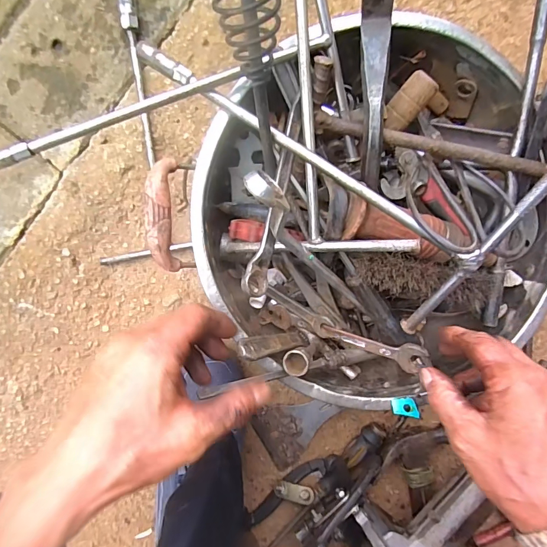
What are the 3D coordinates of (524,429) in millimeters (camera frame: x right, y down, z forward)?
(149, 92, 231)

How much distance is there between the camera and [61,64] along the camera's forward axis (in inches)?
17.61

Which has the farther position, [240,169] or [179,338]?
[240,169]

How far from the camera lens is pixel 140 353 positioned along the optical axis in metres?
0.23

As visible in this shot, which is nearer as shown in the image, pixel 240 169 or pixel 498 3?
pixel 240 169

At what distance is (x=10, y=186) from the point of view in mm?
454

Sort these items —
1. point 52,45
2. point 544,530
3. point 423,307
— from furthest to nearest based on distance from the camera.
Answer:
point 52,45
point 423,307
point 544,530

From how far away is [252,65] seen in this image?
0.24 metres

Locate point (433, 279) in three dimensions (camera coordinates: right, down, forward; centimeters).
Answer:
(12.9, 0.5, 31.4)

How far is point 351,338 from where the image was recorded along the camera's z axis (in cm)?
36.0

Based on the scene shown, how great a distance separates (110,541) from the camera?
0.49m

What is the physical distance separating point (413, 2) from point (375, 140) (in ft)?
0.89

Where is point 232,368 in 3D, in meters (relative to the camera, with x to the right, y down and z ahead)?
(-0.046, 0.107, 0.439)

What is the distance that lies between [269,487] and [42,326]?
33.8 cm

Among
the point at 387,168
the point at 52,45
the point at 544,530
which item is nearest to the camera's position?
the point at 544,530

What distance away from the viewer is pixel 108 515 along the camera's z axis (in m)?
0.48

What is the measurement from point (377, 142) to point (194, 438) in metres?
0.24

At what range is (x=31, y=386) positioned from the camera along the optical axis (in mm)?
473

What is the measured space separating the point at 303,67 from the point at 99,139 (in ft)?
0.92

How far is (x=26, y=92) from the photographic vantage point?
0.45 metres

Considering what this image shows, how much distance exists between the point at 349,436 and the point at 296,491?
0.09 meters

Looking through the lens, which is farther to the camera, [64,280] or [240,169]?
[64,280]

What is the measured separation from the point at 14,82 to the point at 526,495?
60.3 centimetres
